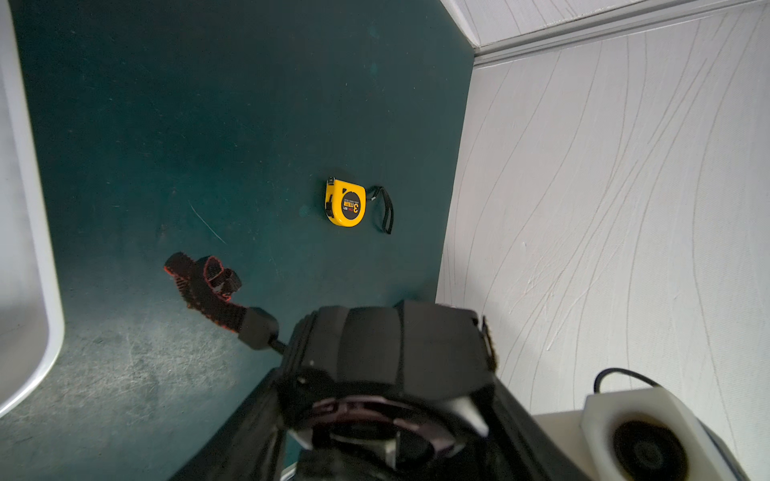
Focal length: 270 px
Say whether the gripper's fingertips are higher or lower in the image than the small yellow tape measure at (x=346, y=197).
Lower
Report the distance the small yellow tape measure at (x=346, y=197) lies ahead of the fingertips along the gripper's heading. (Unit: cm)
26.3 centimetres
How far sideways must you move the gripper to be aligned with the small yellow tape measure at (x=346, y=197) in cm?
Left: 4.4 centimetres
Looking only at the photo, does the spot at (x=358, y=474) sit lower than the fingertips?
Yes
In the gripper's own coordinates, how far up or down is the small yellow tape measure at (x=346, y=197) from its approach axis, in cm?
Down: 2.8 centimetres
